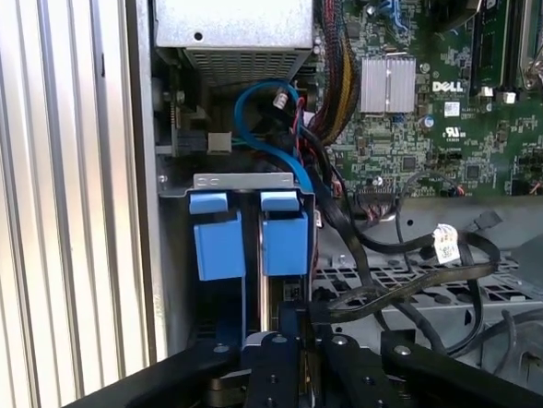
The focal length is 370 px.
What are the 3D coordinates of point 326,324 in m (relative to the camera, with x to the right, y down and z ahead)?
(0.020, 0.043, 0.130)

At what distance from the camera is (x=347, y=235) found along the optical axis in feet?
0.668

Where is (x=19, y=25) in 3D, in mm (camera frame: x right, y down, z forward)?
(-198, -140, 283)

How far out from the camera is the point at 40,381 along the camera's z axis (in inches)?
12.86

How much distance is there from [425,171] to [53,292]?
13.28 inches

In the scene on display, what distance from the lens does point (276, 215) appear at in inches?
6.60

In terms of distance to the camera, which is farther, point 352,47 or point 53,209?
point 53,209

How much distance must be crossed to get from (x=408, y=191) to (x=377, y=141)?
51 mm

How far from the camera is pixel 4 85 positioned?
0.288 metres

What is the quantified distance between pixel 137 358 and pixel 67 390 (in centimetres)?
7.0

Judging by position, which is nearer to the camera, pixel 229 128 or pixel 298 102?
pixel 298 102

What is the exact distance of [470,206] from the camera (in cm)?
32.4

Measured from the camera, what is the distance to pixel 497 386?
8.6 centimetres

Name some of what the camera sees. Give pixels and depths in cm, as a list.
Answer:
- green circuit board [446, 88]: 29.6 cm
- white tag [445, 246]: 20.3 cm

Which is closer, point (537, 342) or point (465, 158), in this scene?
point (537, 342)

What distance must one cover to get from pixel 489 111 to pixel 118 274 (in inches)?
13.60

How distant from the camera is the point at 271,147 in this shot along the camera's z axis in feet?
0.707

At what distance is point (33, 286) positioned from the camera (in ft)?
1.029
